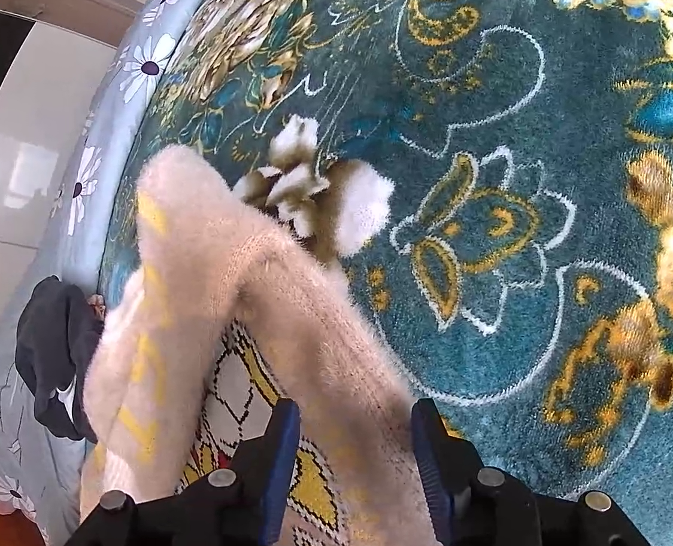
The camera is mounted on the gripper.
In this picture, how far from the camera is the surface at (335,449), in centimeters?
15.4 centimeters
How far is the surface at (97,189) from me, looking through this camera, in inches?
20.9 inches
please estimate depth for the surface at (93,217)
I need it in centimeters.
53.0 centimeters
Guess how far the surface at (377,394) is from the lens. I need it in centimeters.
14.5 centimeters
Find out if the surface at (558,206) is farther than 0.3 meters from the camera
no
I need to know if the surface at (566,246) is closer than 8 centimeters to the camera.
no
